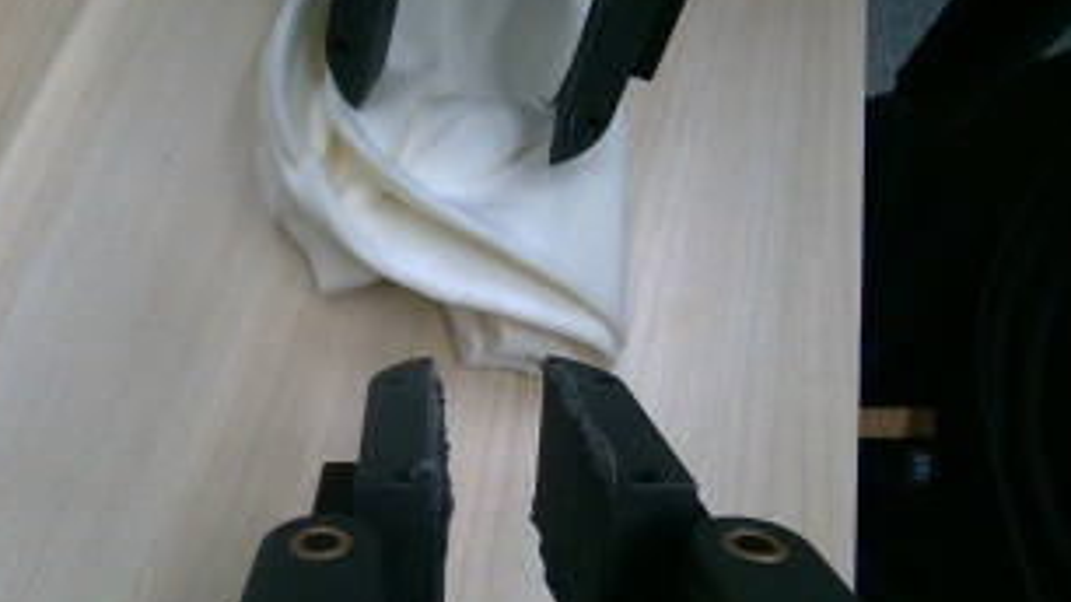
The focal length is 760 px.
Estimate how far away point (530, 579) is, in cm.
15.5
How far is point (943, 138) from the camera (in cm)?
32.1
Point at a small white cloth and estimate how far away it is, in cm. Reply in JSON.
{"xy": [421, 201], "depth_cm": 14.6}
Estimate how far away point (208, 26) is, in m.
0.188
